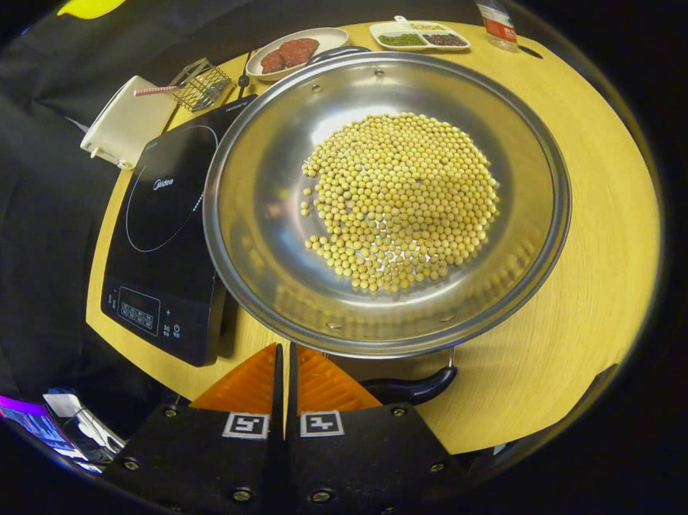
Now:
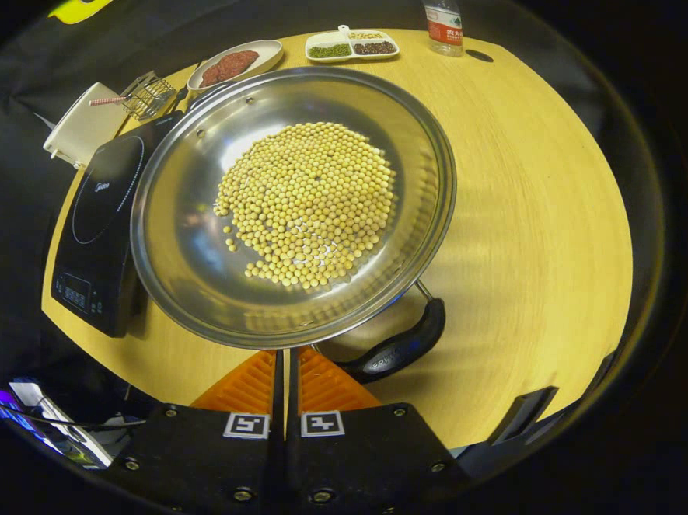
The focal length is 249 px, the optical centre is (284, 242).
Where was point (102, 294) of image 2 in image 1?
[179, 315]
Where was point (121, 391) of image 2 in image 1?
[170, 400]
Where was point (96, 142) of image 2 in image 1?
[143, 137]
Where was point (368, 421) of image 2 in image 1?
on the gripper
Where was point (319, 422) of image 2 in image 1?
on the gripper
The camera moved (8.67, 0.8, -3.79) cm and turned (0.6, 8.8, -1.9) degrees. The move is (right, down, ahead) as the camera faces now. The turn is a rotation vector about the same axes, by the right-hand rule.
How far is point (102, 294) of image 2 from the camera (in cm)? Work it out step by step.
Same point in image 1: (179, 315)
Lens distortion: too large to triangulate
Estimated depth ~ 24.1 cm
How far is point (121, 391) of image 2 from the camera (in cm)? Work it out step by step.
Same point in image 1: (170, 400)
Lens distortion: too large to triangulate
Estimated depth ~ 67.8 cm
